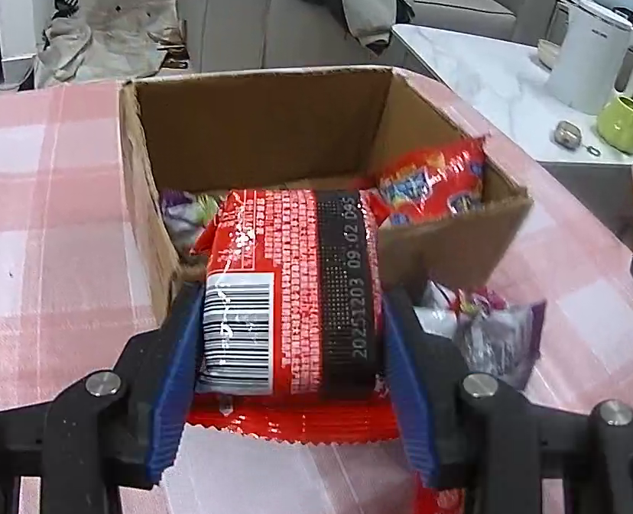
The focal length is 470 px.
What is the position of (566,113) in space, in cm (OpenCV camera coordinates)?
(69.7, -36.7, 112.1)

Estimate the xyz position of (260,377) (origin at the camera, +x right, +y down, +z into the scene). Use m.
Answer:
(-0.013, 0.030, 0.113)

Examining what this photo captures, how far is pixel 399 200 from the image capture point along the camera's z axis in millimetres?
355

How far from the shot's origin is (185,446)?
0.29 metres

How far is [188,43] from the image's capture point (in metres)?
1.79

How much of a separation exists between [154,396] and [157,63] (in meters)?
1.98

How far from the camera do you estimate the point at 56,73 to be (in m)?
1.53

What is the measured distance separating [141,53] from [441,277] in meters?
1.95

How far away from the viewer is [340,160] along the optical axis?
0.49 meters

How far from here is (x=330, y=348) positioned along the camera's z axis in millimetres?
114

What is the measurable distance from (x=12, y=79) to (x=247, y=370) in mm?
2032

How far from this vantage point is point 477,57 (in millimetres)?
1288

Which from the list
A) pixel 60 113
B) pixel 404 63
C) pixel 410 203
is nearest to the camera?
pixel 410 203

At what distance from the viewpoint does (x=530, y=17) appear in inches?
81.12

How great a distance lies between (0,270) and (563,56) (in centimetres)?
138.7

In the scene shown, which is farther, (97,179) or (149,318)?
(97,179)

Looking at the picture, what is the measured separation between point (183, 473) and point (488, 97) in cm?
107.1

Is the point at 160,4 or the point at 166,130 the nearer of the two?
the point at 166,130

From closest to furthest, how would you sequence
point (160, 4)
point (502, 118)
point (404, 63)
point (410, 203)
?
point (410, 203) < point (502, 118) < point (404, 63) < point (160, 4)

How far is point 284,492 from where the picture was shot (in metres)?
0.28

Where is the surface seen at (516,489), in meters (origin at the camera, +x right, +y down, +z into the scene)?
(0.030, 0.037, 0.061)

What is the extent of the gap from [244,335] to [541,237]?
19.06 inches

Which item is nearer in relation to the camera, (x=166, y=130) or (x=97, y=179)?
(x=166, y=130)
